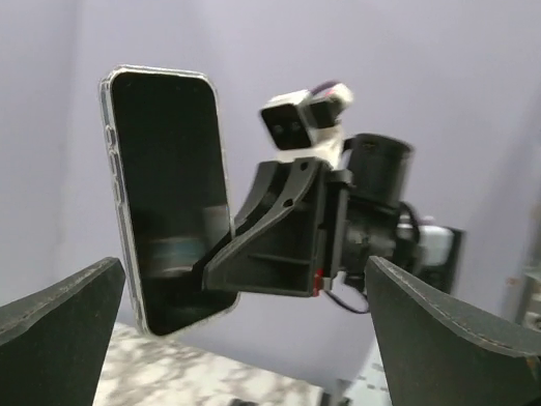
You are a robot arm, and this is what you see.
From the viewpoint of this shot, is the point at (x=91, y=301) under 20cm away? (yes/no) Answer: yes
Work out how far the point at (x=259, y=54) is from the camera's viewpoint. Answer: 84.2cm
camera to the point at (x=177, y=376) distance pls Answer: 81.0cm
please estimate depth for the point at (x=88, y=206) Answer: 100.3cm
